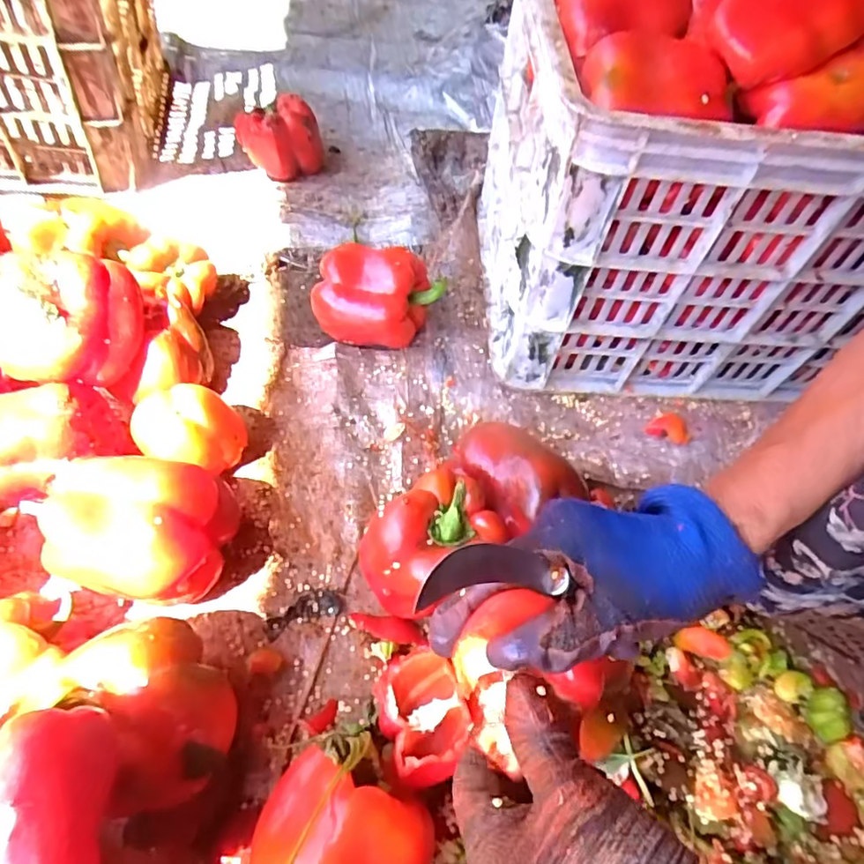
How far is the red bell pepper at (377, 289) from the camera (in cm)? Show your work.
Edges: (310, 292), (445, 292)
Real size ≈ 14.0 cm
Size in the image = 445 - 310 = 135 px
Focal length ≈ 560 px
Depth = focal length · real size / size in the image = 560 · 14.0 / 135 = 58.1 cm
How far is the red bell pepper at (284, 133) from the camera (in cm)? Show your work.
Edges: (279, 94), (316, 174)
Real size ≈ 11.7 cm
Size in the image = √((316 - 279)² + (174 - 94)²) = 88 px
Depth = focal length · real size / size in the image = 560 · 11.7 / 88 = 74.5 cm
